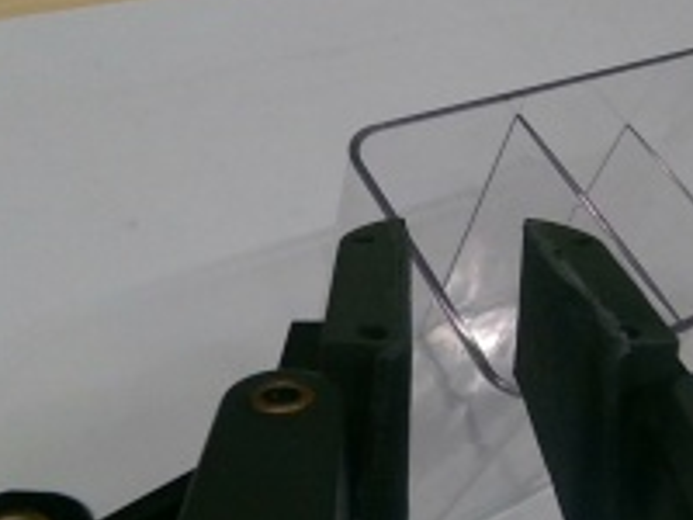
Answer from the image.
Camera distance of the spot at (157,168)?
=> ~267 mm
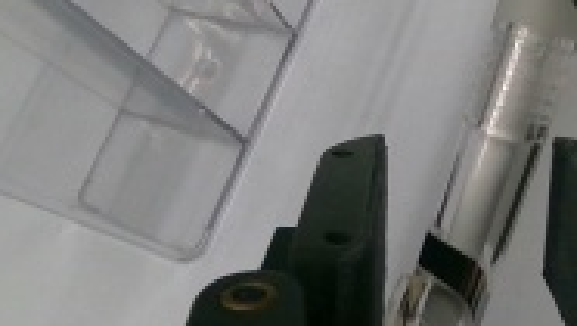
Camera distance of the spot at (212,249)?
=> ~224 mm
